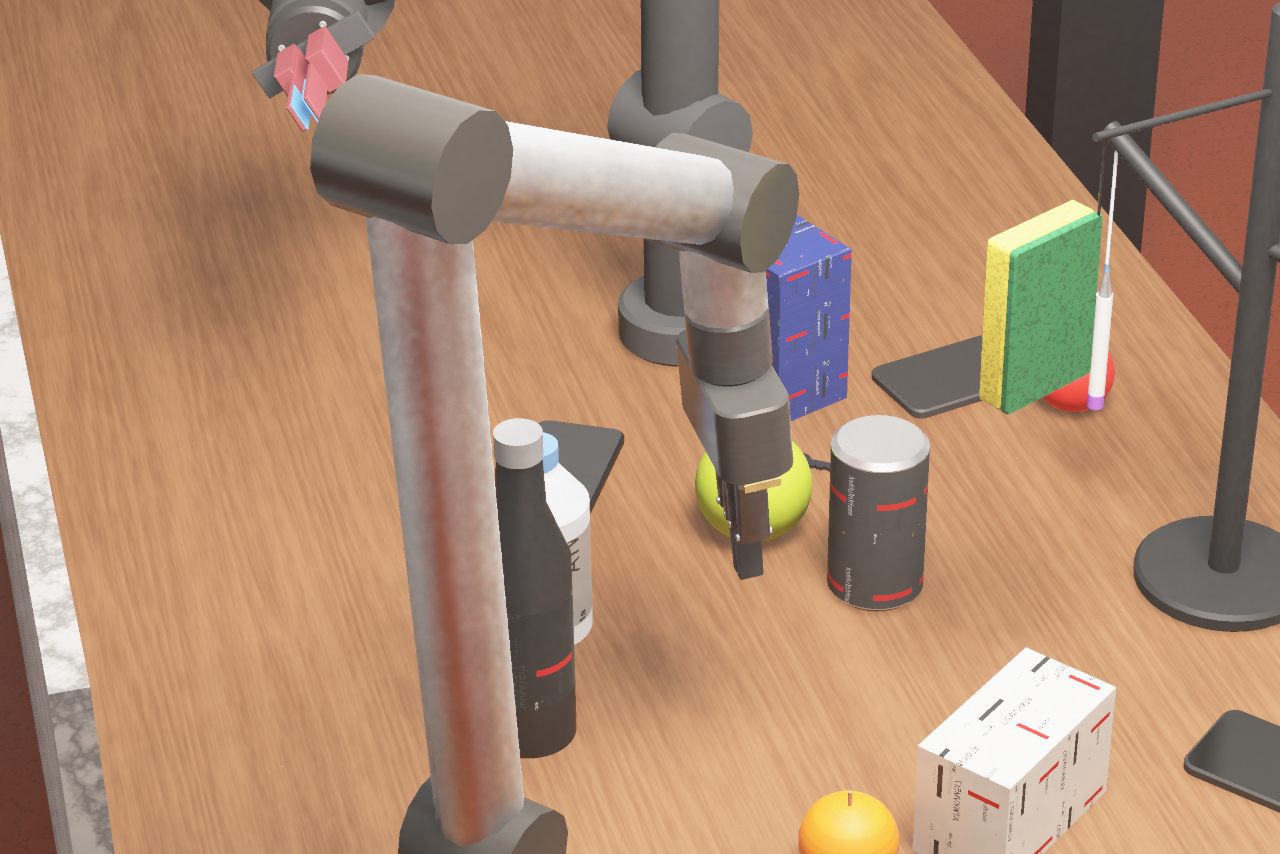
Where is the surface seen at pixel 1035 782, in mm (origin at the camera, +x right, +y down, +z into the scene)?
(235, 212, 1761)

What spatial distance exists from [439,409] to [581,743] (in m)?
0.505

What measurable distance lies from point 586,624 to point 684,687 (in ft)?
0.287

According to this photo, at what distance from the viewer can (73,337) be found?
232.6 cm

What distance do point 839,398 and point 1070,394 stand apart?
17.4 cm

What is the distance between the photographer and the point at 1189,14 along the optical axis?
4.685m

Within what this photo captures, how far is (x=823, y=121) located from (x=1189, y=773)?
0.910 meters

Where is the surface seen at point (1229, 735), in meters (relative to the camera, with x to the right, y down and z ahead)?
(0.377, 0.197, 1.889)

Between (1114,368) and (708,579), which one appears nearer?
(708,579)

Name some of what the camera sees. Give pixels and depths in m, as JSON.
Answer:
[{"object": "bottle", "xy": [535, 593], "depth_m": 1.821}, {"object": "marker", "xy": [1100, 343], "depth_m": 2.049}]

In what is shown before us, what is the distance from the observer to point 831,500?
199.2 centimetres

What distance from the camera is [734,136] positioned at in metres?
2.199

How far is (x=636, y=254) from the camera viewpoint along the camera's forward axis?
7.951 ft

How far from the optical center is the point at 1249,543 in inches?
80.84

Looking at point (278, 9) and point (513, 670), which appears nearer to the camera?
point (513, 670)

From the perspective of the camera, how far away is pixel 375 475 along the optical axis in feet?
7.090

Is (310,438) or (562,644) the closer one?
(562,644)

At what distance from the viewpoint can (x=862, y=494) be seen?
1962mm
